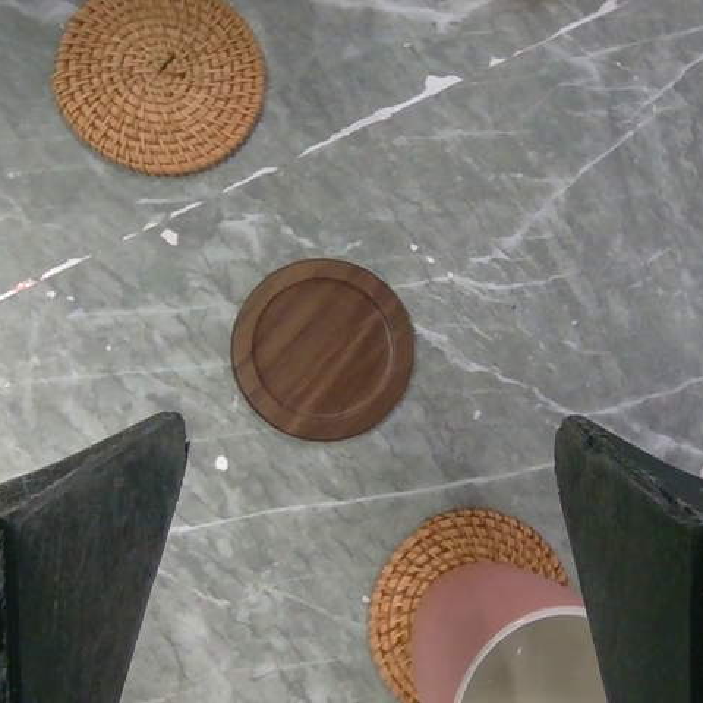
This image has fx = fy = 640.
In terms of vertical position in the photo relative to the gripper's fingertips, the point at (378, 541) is further down.
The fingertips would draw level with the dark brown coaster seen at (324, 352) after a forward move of 11.9 cm.
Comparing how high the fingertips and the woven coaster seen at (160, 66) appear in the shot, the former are lower.
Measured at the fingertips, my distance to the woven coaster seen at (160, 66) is 24.8 cm.
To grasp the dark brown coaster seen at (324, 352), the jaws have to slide left.
